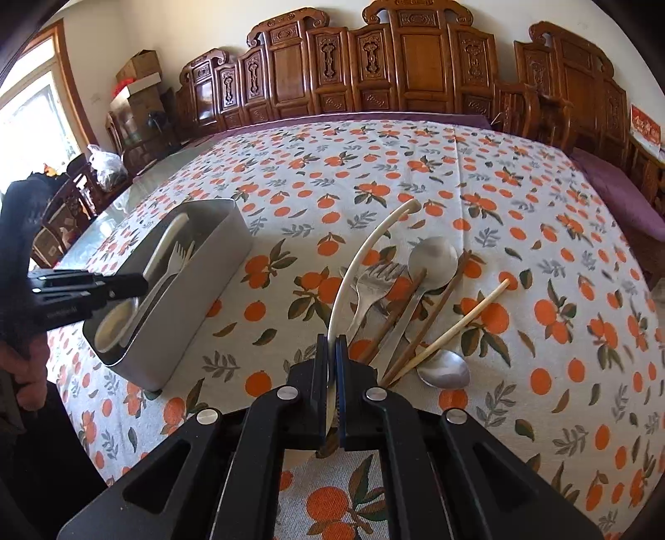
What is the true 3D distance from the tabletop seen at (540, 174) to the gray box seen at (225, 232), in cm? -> My estimate is 47.7 centimetres.
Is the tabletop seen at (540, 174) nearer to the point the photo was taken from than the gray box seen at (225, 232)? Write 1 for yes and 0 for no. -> 0
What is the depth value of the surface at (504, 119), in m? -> Around 0.642 metres.
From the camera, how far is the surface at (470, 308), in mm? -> I'd say 179 millimetres.
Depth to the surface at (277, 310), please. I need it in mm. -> About 211 millimetres from the camera.
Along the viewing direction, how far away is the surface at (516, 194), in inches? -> 10.5 inches, roughly.
